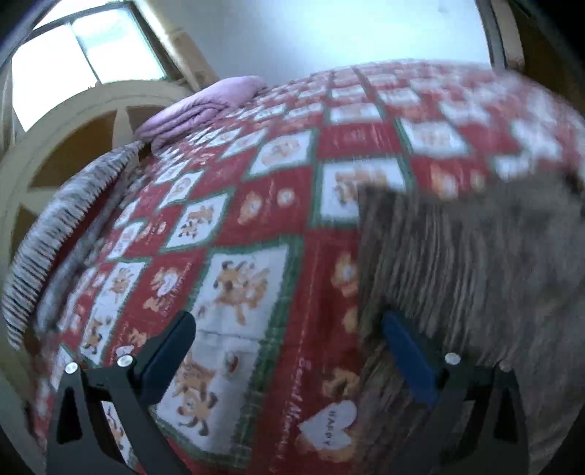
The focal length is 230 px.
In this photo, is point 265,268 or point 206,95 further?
point 206,95

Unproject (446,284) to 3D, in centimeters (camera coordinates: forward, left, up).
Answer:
(8.9, -7.9, -1.8)

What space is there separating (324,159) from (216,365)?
207mm

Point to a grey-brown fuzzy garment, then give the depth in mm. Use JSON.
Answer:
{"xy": [467, 277], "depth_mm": 85}

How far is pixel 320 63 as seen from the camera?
1.217m

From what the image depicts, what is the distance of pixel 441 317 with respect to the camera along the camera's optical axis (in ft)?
0.267

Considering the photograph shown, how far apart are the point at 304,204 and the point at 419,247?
0.103 meters

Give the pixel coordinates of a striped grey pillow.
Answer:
(61, 227)

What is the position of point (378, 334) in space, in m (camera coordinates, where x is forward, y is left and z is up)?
(0.095, -0.044, -0.041)

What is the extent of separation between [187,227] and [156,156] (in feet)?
2.284

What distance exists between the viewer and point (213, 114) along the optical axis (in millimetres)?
648

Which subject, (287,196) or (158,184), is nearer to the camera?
(287,196)

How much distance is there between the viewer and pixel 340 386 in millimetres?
88

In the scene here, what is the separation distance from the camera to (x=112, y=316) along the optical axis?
0.611 feet

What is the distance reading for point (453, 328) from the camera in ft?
0.247

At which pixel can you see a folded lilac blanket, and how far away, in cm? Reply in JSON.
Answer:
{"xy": [205, 106], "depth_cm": 62.9}

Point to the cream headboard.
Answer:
(91,106)

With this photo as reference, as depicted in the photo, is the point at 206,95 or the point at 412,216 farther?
the point at 206,95

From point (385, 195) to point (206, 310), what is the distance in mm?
147

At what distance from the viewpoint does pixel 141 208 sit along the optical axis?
0.363 m

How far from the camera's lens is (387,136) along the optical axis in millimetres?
211
